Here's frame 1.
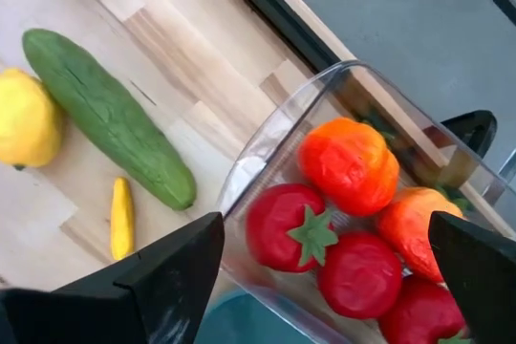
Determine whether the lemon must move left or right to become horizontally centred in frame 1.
Right.

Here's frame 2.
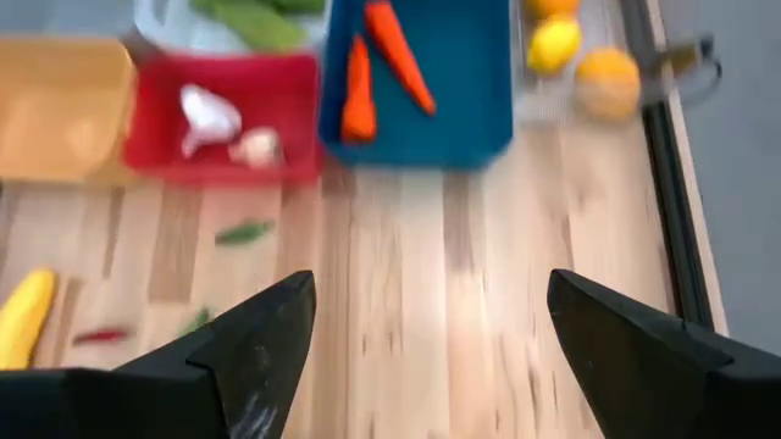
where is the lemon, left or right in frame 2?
Right.

